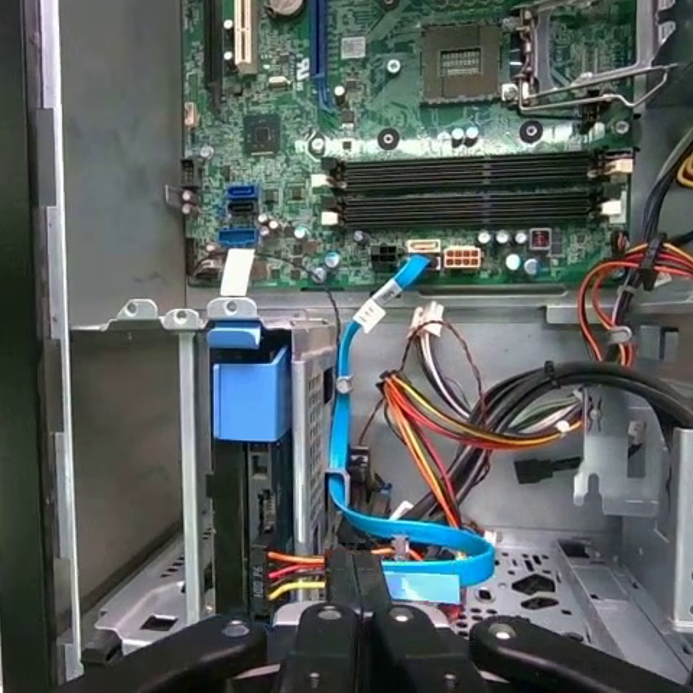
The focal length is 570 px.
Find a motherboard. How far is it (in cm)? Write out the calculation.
Location: (365, 133)
Edge pixels: (185, 145), (631, 145)
Size in pixels = 631 - 185 = 446 px
Actual size ≈ 24.0 cm
Distance from the camera = focal length × actual size / size in pixels = 570 × 24.0 / 446 = 30.7 cm
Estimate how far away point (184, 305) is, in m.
0.344
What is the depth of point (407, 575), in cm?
15.8
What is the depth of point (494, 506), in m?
0.328
